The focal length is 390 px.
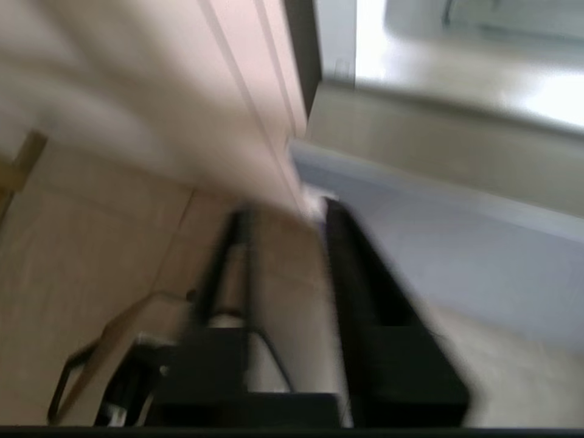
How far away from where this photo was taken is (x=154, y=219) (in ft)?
3.85

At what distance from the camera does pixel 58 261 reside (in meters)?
1.19

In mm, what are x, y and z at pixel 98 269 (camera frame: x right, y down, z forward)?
(-589, 153, 1162)

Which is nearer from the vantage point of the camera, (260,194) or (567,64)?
(567,64)

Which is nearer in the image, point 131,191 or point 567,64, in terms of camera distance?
point 567,64

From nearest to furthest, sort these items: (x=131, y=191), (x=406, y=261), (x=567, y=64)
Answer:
(x=567, y=64)
(x=406, y=261)
(x=131, y=191)

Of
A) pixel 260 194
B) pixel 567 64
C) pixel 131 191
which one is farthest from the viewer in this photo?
pixel 131 191

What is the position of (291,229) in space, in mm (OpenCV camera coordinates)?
(-3, 26, 1135)

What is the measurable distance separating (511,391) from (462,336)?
0.15 meters

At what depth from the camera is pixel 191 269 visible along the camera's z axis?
1.11 metres

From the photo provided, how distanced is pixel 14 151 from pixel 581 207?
140.7cm

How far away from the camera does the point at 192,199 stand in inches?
45.61

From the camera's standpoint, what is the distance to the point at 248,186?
841 millimetres

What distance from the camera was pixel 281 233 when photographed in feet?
3.75

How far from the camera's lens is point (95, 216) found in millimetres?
1208

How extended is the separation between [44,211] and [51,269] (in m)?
0.20

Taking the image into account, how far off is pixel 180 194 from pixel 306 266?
1.415ft

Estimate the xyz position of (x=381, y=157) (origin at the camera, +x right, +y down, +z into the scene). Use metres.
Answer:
(0.068, -0.048, 0.313)

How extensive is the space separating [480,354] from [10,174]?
1436mm

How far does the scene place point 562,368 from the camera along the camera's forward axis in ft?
3.13

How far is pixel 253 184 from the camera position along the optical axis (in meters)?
0.81

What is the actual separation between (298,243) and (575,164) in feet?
2.82

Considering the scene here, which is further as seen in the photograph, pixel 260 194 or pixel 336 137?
pixel 260 194
